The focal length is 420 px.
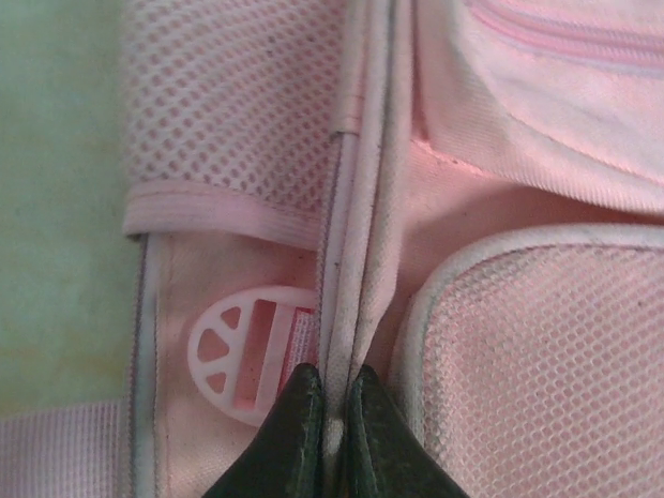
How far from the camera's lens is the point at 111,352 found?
123mm

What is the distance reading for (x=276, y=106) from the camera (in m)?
0.116

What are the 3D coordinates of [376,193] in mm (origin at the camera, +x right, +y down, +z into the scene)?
(11, -14, 106)

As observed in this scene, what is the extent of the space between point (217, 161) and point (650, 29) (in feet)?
0.449

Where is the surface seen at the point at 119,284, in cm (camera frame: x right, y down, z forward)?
(-6.4, 1.1, 12.4)

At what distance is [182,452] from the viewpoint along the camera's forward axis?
4.57 inches

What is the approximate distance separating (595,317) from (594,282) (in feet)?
0.034

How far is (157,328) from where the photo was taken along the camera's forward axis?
115 mm

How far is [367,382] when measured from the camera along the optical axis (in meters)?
0.086

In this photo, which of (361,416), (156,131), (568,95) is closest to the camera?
(361,416)

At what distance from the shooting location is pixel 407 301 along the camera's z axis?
0.392 feet

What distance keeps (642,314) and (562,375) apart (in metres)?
0.031

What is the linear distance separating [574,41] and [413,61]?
2.16 inches

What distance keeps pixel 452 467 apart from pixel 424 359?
3.0 cm

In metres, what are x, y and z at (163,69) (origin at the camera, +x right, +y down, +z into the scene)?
(-0.043, -0.046, 0.105)

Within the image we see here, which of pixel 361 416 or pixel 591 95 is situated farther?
pixel 591 95

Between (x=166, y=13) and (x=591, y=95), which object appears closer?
(x=166, y=13)

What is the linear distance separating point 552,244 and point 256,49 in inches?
3.97

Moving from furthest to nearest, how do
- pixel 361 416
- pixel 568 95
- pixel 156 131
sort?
pixel 568 95, pixel 156 131, pixel 361 416

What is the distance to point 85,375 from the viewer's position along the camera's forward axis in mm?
123

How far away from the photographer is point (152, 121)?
10.4 cm

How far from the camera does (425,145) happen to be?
12.5cm
